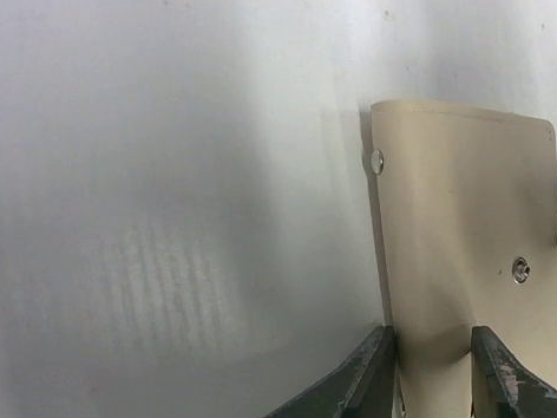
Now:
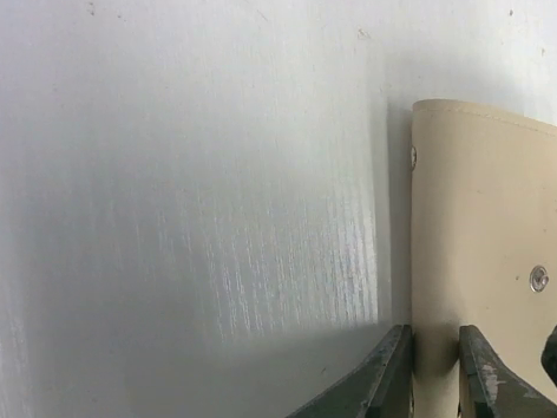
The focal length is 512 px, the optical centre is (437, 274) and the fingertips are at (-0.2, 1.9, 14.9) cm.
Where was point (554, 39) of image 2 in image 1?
[553, 14]
